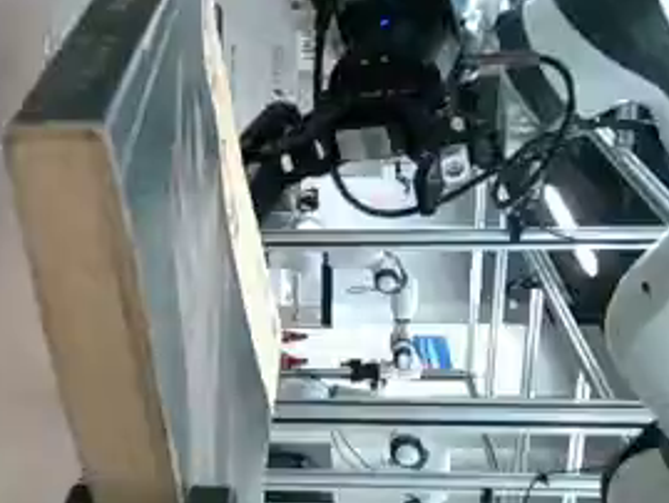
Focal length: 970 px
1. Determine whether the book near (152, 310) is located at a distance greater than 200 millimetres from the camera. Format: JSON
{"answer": false}
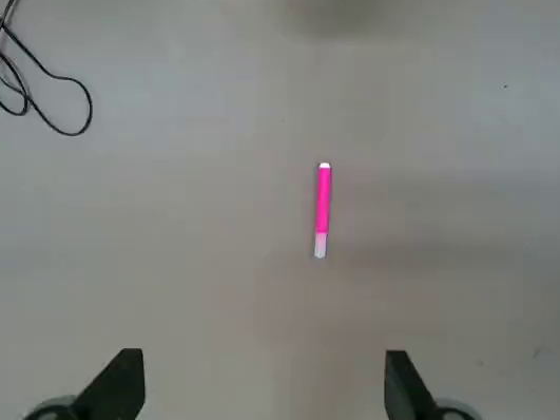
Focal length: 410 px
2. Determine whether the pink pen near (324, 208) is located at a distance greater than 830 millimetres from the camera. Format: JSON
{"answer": false}
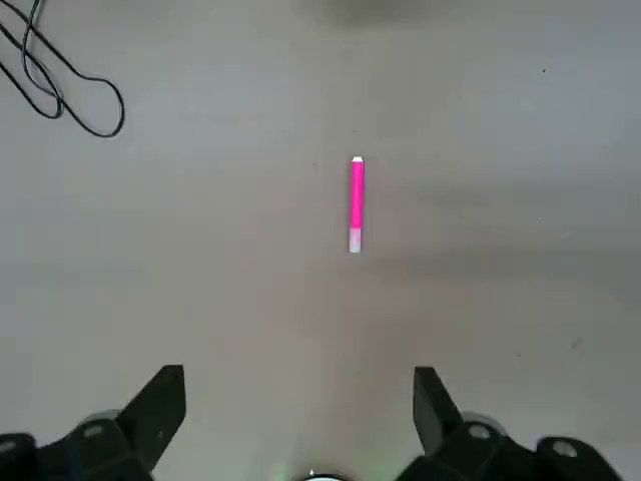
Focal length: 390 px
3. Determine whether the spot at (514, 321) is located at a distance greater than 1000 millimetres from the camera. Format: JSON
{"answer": false}
